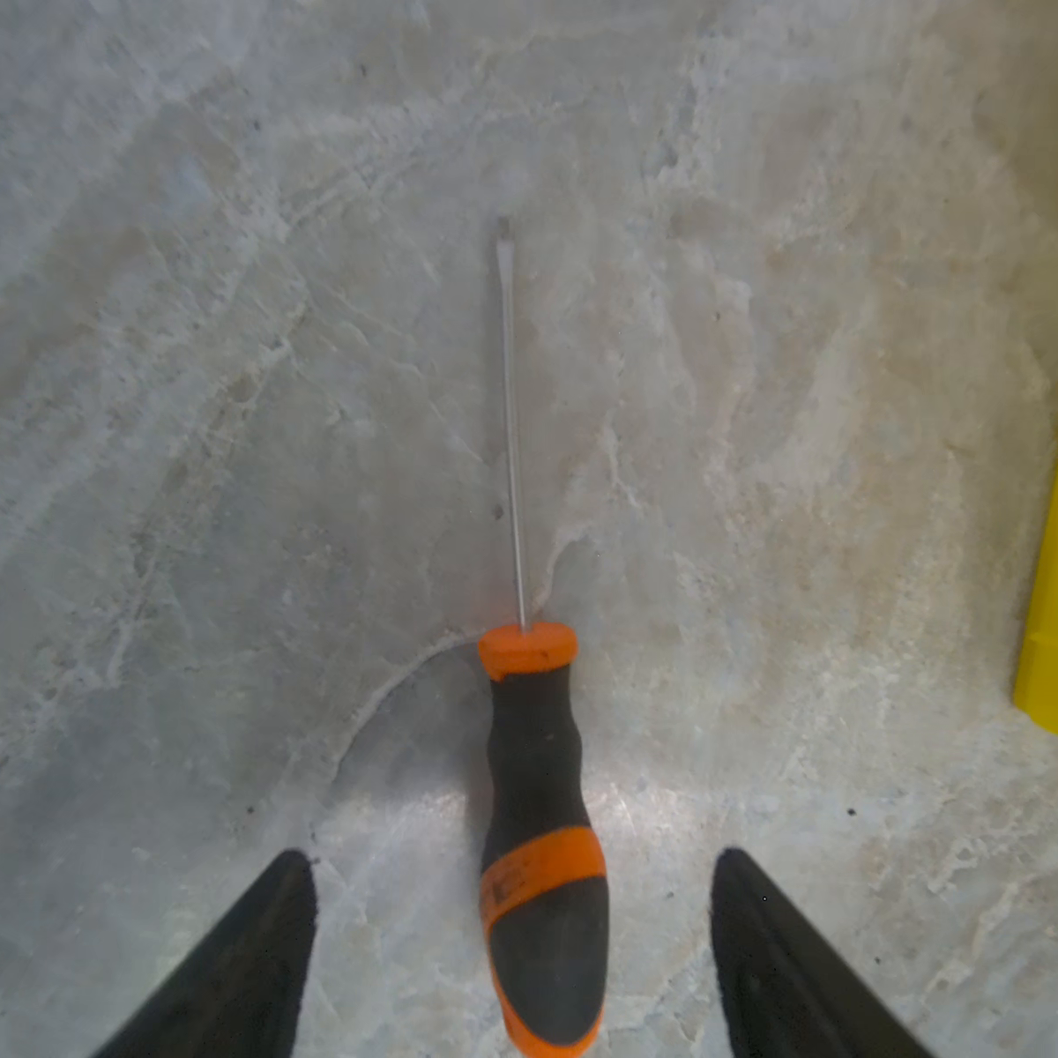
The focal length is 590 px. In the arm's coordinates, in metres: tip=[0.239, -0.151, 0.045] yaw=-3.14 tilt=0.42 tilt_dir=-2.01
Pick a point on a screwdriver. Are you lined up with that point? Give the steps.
Screwdriver: at (538, 805)
Spot straight below the gripper: (487, 800)
Gap right in the picture ≈ 0.009 m
Gap up in the picture ≈ 0.001 m
Picture right, in the arm's axes = (cos(yaw), sin(yaw)) = (cos(-3.14), sin(-3.14)) = (-1.000, -0.002)
Picture up, in the arm's axes = (-sin(yaw), cos(yaw)) = (0.002, -1.000)
Move = gap right × picture right + gap up × picture up = 0.009 × (-1.000, -0.002) + 0.001 × (0.002, -1.000) = (-0.009, -0.001) m
Goal = tip + move = (0.239, -0.151) + (-0.009, -0.001) = (0.230, -0.152) m
Length of the move = √((-0.009)² + (-0.001)²) = 0.009 m
Lined up (within 0.02 m)? 0.009 < 0.02, so yes
